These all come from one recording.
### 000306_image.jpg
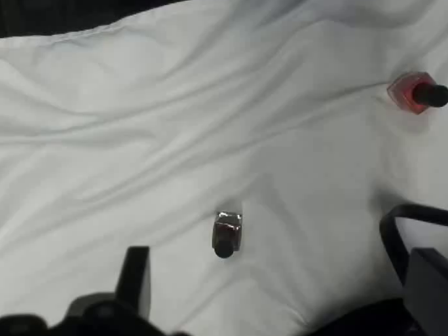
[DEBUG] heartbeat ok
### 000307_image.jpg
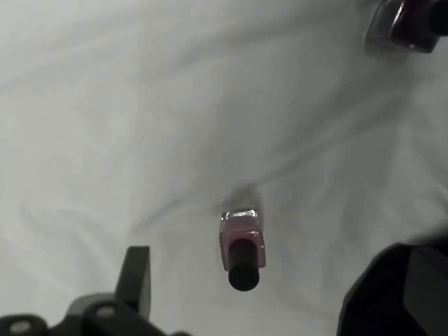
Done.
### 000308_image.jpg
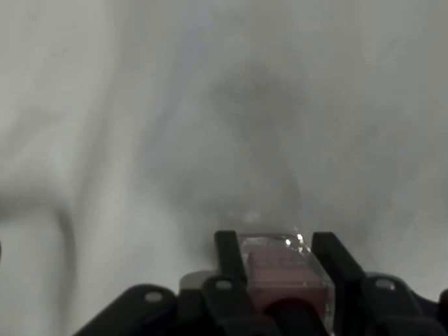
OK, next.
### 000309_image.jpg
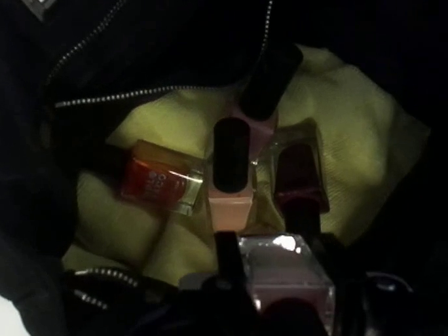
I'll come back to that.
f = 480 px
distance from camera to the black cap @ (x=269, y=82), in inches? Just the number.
9.4
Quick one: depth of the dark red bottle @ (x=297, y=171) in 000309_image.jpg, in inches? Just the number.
10.0
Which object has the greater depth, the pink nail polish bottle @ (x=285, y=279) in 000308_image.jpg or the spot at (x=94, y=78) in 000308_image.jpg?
spot at (x=94, y=78) in 000308_image.jpg
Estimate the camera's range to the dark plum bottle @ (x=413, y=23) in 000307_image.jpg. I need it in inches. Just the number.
10.3
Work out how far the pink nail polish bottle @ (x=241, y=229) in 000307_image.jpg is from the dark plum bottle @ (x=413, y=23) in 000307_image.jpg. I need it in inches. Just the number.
5.8
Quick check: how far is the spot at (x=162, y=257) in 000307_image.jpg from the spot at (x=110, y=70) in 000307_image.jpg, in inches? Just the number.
5.3
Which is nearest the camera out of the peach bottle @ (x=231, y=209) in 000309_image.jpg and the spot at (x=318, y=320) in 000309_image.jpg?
spot at (x=318, y=320) in 000309_image.jpg
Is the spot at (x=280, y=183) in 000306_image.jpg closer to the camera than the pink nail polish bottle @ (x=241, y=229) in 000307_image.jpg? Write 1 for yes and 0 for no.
0
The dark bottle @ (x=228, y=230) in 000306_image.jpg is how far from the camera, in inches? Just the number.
19.0
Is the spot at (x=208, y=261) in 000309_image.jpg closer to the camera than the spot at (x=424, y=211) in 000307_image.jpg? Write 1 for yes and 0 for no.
1
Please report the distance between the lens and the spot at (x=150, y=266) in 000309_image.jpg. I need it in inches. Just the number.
11.0
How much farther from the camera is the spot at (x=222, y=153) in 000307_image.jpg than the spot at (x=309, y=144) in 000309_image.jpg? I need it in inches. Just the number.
2.4
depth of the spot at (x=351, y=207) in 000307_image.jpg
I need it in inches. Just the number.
13.0
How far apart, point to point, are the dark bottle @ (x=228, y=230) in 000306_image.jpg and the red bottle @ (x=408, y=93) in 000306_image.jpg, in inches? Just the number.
8.1
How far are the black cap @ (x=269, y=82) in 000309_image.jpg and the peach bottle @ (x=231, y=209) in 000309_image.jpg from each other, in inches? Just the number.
2.5
